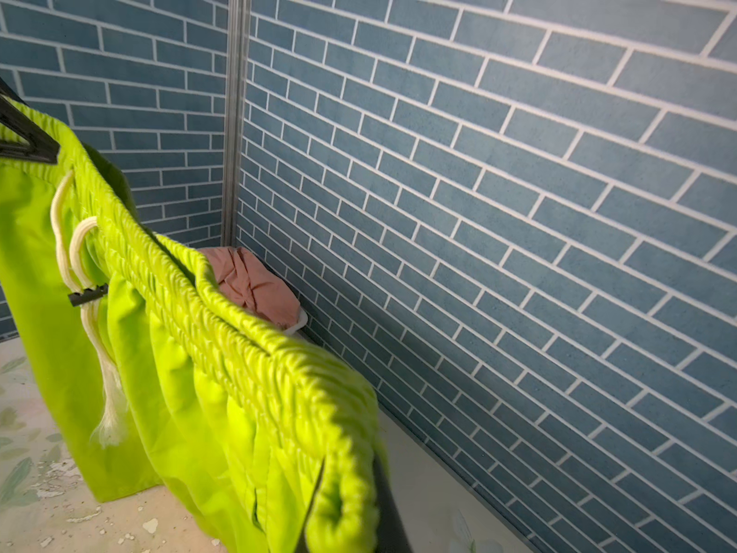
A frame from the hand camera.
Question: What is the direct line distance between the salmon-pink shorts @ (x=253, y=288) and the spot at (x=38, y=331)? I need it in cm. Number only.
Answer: 58.7

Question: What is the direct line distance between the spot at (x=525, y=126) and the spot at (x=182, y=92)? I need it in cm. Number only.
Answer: 68.7

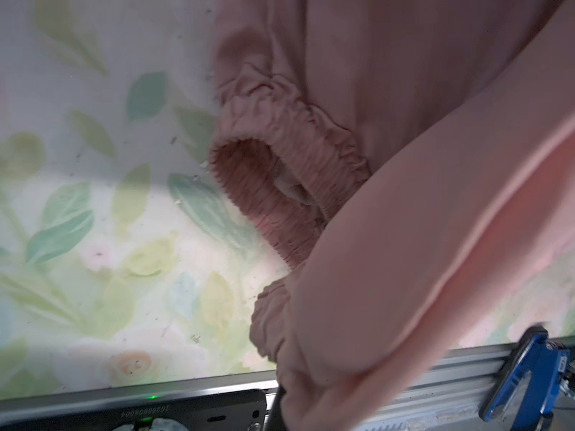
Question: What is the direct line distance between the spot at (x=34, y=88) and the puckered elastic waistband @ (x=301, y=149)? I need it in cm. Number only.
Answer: 12.5

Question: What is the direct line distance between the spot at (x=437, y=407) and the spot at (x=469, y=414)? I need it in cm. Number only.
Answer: 8.1

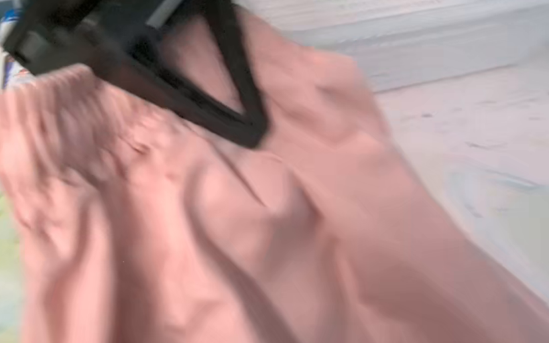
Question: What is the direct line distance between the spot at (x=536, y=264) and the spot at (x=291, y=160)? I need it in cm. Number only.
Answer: 25.0

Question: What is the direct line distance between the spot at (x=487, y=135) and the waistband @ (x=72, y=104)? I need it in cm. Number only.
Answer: 37.9

